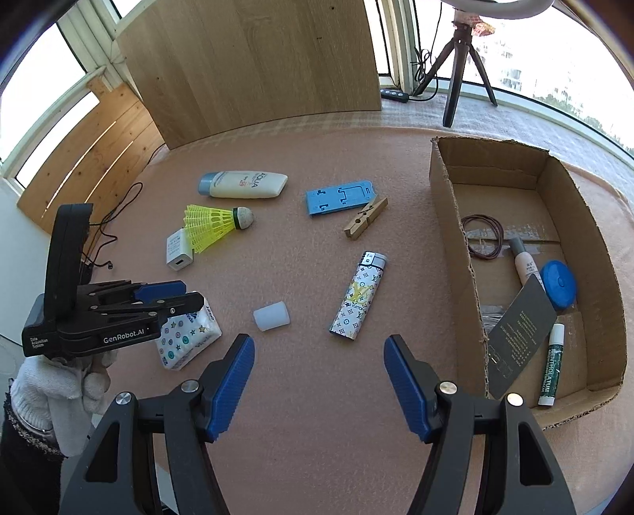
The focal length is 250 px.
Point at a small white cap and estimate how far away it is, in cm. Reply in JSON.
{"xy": [271, 316], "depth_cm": 21.3}
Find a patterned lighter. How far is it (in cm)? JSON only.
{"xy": [358, 295], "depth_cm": 20.2}
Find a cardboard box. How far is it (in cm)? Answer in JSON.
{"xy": [451, 222], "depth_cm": 17.0}
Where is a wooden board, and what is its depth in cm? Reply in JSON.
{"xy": [257, 67], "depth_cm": 31.3}
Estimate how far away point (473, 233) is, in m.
0.201
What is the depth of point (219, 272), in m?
0.265
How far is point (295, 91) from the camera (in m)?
0.349
